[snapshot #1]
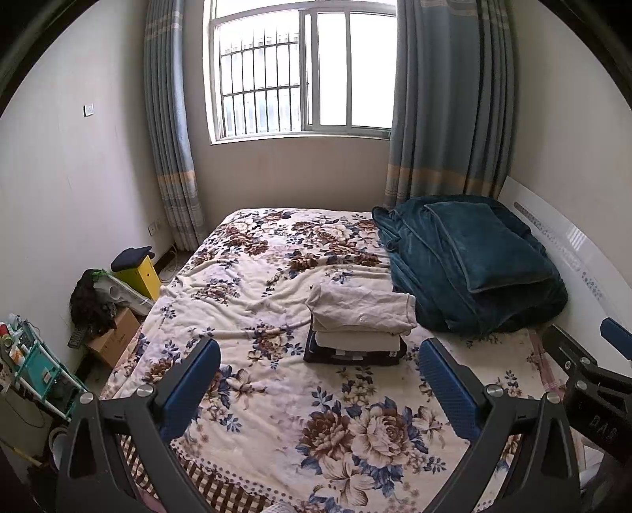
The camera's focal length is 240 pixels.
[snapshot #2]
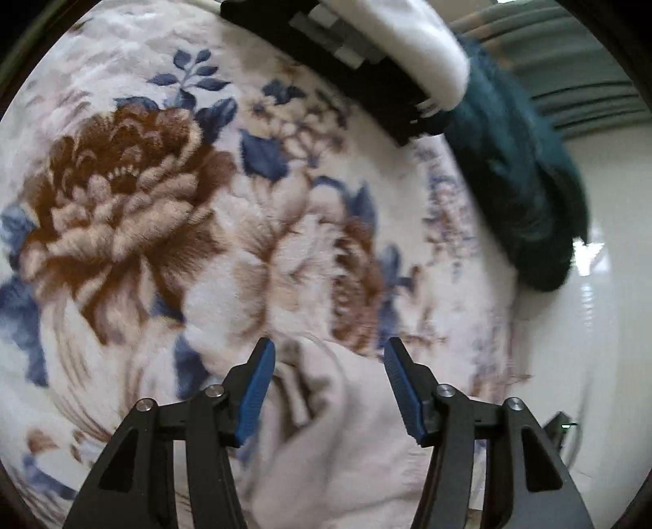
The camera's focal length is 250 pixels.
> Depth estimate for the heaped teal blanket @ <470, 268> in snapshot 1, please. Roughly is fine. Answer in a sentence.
It's 31 inches away.
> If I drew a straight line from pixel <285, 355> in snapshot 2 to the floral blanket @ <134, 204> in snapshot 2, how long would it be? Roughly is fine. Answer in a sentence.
It's about 6 inches.
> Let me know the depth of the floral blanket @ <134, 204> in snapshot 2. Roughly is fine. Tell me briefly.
Roughly 4 inches.
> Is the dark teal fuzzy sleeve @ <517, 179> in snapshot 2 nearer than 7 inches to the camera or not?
No.
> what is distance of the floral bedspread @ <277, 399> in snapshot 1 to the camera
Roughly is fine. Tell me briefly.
About 25 inches from the camera.
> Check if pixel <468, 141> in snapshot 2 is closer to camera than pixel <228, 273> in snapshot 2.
No.
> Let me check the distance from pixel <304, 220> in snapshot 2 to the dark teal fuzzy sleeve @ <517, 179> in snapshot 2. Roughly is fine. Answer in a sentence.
The distance is about 19 inches.
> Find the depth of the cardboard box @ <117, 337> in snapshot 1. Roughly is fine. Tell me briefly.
Roughly 44 inches from the viewpoint.
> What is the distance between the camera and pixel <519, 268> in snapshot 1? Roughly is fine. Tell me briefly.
26 inches or so.
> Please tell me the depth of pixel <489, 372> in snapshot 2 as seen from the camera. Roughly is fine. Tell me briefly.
Roughly 19 inches.
